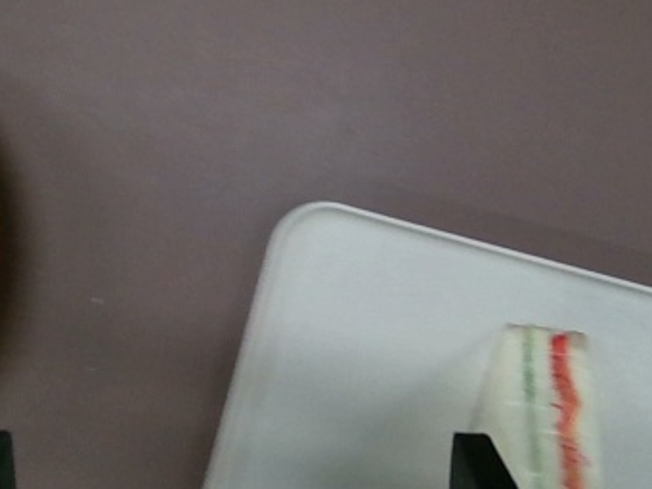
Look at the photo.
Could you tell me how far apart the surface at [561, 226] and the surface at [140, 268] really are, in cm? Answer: 25.8cm
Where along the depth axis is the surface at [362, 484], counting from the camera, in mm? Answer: 455mm
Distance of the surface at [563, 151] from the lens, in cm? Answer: 45.4cm
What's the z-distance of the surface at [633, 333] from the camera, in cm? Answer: 45.3cm
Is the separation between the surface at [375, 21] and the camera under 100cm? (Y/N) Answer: Y
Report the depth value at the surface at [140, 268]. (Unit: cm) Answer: 45.5cm
